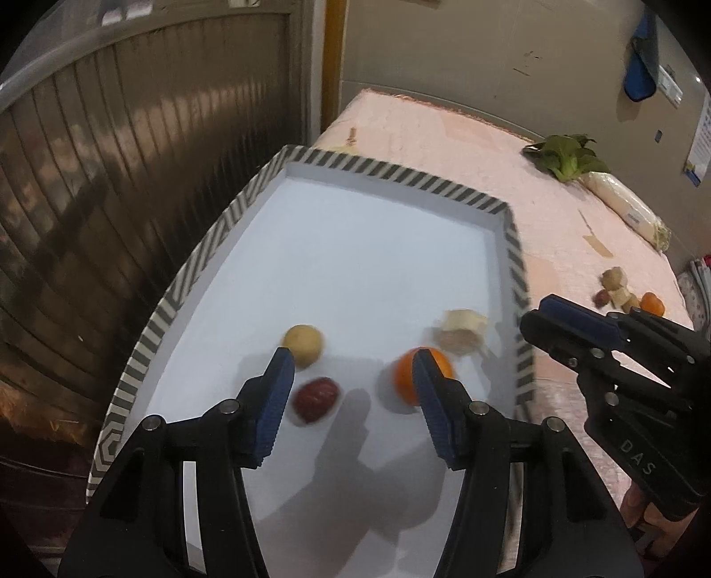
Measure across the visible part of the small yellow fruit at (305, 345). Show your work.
Real size ≈ 2.4 cm
Edge pixels: (291, 327), (317, 360)
Size in the image = sqrt((317 - 291)^2 + (360 - 327)^2) = 42 px
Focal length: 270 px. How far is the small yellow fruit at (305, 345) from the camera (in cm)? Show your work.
Distance = focal length * real size / size in the image = 270 * 2.4 / 42 = 15.4 cm
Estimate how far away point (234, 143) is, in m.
0.35
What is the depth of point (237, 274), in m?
0.19
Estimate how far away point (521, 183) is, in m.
0.33
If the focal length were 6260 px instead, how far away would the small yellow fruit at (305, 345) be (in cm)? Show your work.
Distance = focal length * real size / size in the image = 6260 * 2.4 / 42 = 357.7 cm
